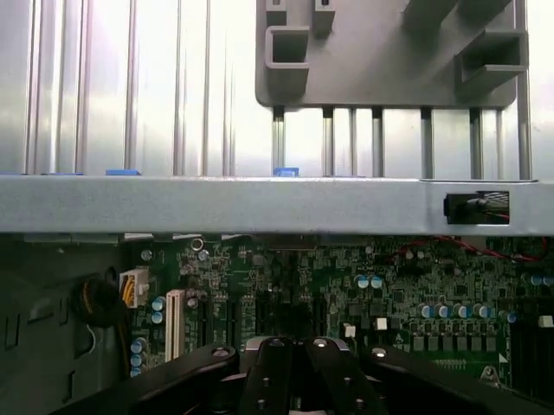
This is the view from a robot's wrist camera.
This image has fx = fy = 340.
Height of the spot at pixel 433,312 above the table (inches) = 0.9
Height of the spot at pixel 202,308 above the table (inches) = 0.8
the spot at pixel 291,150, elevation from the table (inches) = 0.0
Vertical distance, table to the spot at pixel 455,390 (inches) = 7.4
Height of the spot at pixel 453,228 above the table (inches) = 6.7
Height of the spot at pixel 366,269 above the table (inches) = 0.8
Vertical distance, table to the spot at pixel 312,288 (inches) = 0.8
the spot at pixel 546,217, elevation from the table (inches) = 6.7
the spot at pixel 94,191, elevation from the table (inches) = 6.7
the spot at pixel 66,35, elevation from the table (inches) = 0.0
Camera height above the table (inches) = 10.6
